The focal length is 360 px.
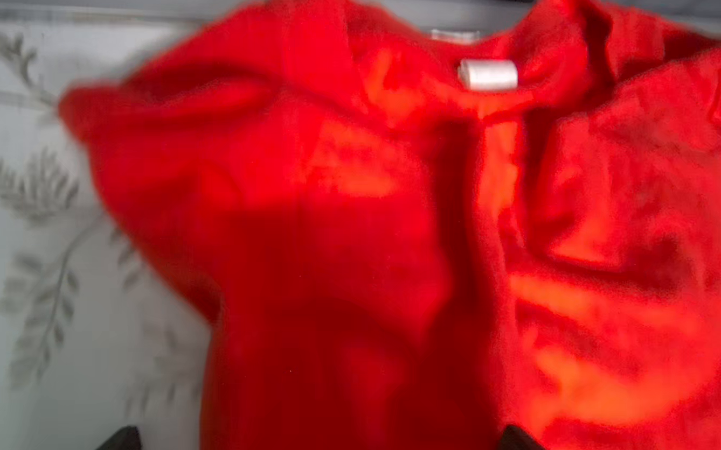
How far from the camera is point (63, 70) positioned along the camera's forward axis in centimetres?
10.8

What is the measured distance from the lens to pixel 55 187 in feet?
0.321

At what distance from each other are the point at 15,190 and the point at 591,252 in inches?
7.57

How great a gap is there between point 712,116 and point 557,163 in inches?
4.34

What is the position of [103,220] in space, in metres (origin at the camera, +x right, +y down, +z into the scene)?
(-0.077, -0.001, 0.100)

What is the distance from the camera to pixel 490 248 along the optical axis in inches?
4.96

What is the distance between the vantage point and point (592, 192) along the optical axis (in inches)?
5.96

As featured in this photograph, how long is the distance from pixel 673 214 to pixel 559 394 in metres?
0.089

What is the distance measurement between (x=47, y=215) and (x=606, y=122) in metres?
0.209

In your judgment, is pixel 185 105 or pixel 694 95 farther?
pixel 694 95

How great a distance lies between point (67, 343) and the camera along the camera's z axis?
89 mm

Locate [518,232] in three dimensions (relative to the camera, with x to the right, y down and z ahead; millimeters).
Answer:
(58, 3, 143)

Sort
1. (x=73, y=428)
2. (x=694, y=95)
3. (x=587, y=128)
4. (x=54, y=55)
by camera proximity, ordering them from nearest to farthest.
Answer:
1. (x=73, y=428)
2. (x=54, y=55)
3. (x=587, y=128)
4. (x=694, y=95)

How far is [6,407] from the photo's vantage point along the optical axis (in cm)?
8.0

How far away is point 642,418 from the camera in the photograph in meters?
0.134

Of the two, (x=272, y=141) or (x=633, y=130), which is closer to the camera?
(x=272, y=141)

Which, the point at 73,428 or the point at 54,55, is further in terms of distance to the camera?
the point at 54,55

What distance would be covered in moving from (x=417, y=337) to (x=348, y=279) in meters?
0.027

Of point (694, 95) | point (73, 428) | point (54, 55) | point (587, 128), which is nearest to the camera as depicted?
point (73, 428)

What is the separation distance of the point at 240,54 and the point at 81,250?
7.6 centimetres

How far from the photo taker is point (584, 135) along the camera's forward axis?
0.160 m

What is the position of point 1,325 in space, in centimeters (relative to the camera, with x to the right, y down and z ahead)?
(-9.5, 2.5, 8.4)

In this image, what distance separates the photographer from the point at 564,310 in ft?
0.438
